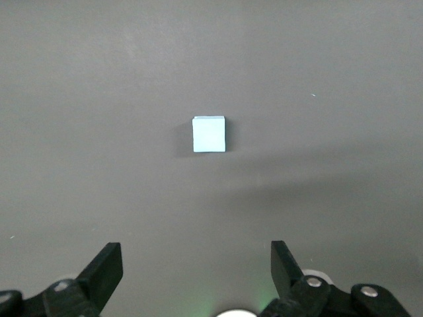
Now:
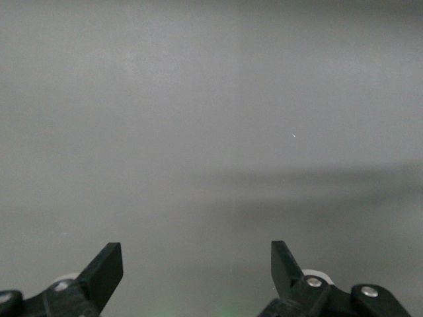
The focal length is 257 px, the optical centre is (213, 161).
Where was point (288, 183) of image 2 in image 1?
[314, 148]
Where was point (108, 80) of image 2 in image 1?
[110, 66]
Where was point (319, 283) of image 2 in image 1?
on the gripper
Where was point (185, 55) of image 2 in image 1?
[185, 25]
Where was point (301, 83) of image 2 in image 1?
[314, 36]
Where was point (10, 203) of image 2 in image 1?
[36, 206]
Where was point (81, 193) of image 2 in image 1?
[102, 186]
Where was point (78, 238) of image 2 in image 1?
[106, 232]
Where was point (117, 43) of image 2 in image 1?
[113, 25]
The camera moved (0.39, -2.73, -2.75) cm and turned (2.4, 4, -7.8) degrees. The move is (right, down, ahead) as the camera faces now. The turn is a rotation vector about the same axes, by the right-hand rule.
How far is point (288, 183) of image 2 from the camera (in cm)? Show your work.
Match in image 1: (314, 148)
Lens distortion: small
Without the rotation = (314, 148) rotated by (-2.4, -4, 7.8) degrees = (294, 171)
Shift in y = 171 - 183 = -12 px
Pixels from centre = 171 - 161 = 10 px
Depth = (focal length * move down - pixels from centre * move ahead) / shift = (257 * (-2.73) - 10 * (-2.75)) / (-12) = (-701.61 - (-27.5)) / (-12) = -674.11 / (-12) = 56.2 cm
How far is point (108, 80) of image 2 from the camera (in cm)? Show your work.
Match in image 1: (110, 66)
Lens distortion: small
Without the rotation = (110, 66) rotated by (-2.4, -4, 7.8) degrees = (104, 61)
Shift in y = 61 - 80 = -19 px
Pixels from centre = 61 - 161 = -100 px
Depth = (focal length * move down - pixels from centre * move ahead) / shift = (257 * (-2.73) - (-100) * (-2.75)) / (-19) = (-701.61 - 275) / (-19) = -976.61 / (-19) = 51.4 cm
